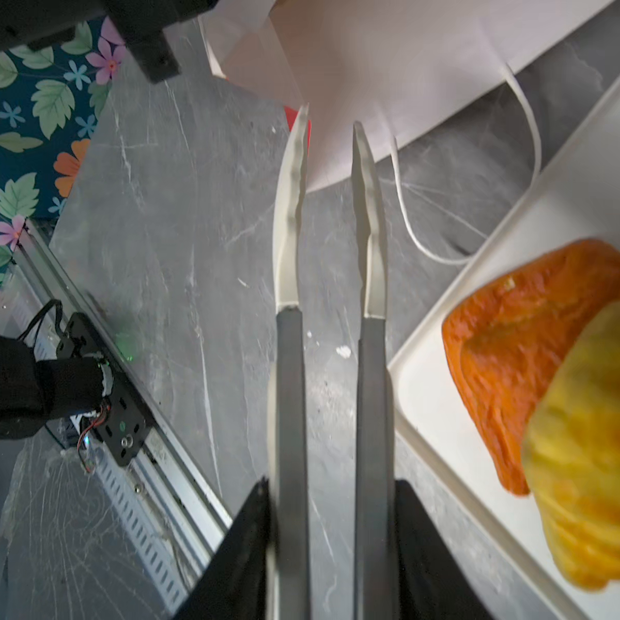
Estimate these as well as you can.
Should the camera swing right or left to carry the white tray at column 434, row 419 away from the centre of the view?
Left.

With pixel columns counted from the left edge, is the white tray at column 434, row 419's column minus the centre column negative or positive?
Positive.

